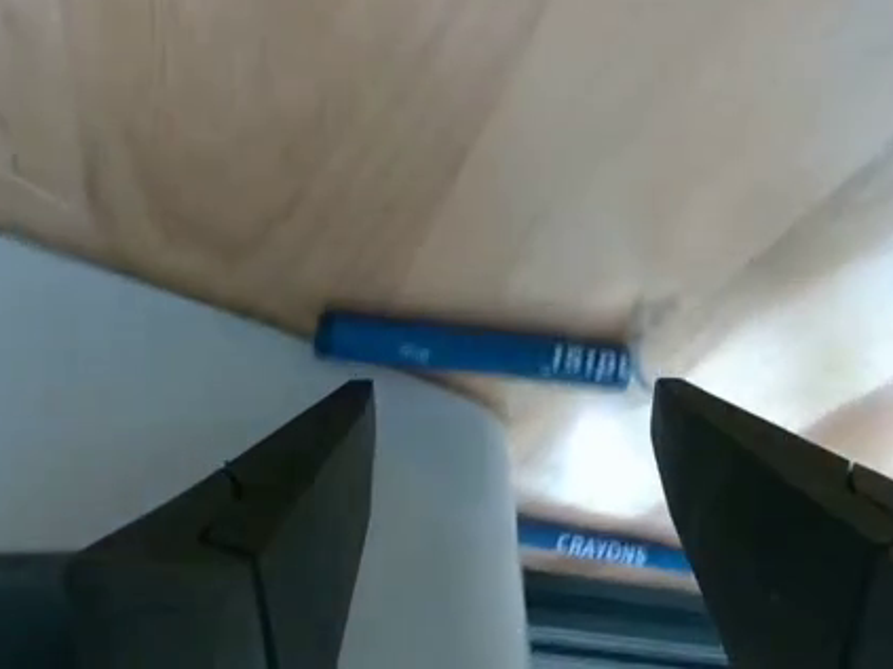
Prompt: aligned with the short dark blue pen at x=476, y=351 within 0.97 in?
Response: yes

